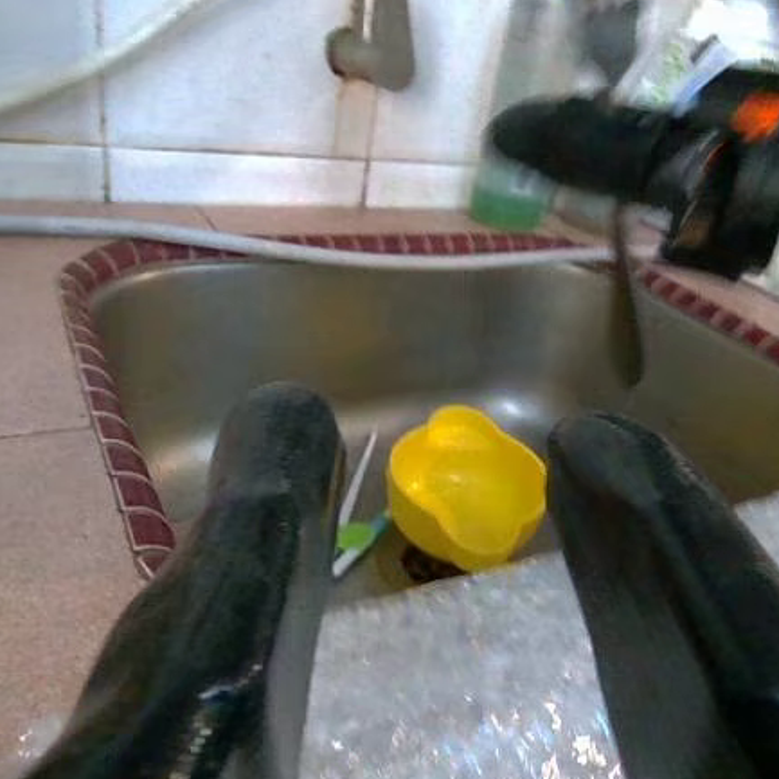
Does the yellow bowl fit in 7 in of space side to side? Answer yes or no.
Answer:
Yes.
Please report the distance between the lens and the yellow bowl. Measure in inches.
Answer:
Around 18.9 in.
